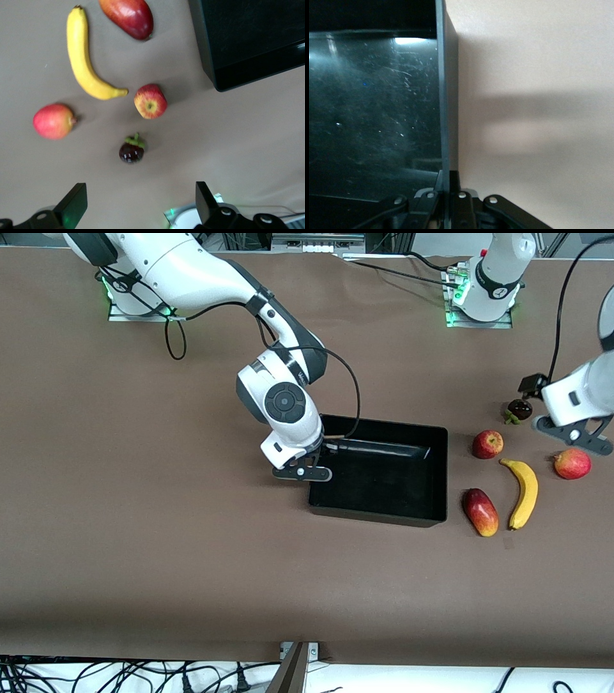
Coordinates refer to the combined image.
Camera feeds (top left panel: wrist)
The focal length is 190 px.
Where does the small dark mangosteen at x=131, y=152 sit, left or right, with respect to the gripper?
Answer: Left.
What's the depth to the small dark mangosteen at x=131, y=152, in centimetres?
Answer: 44.4 centimetres.
